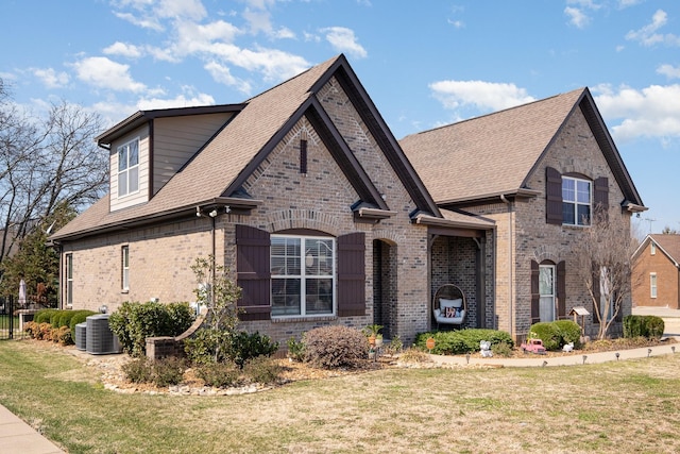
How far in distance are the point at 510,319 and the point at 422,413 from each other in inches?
425

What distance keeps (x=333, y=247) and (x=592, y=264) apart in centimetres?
982

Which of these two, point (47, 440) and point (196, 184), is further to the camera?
point (196, 184)

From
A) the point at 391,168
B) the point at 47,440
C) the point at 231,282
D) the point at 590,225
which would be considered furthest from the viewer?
the point at 590,225

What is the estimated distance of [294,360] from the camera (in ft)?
47.9

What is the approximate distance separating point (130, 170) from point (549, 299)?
13.8 meters

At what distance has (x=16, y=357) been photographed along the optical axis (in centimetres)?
1606

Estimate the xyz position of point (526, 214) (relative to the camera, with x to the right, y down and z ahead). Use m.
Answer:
(5.80, -0.40, 20.19)

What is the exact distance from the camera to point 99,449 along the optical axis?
24.7 ft

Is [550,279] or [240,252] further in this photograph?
[550,279]

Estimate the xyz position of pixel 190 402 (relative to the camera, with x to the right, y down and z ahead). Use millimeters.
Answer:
(-2387, 2803, 10375)

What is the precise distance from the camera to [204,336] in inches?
509

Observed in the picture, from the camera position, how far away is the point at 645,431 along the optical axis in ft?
28.8

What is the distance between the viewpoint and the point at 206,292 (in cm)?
1331

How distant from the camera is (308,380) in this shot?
1262 cm

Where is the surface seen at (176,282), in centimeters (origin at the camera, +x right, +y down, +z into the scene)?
(-404, 137, 1606)

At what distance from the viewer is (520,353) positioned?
17.9 meters

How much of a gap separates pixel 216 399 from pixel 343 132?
8952 mm

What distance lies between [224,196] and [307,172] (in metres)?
2.60

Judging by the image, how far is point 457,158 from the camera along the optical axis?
2375cm

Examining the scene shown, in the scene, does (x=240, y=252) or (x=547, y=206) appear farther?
(x=547, y=206)

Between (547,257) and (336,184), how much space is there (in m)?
8.32

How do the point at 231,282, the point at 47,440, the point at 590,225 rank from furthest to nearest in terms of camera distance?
the point at 590,225, the point at 231,282, the point at 47,440
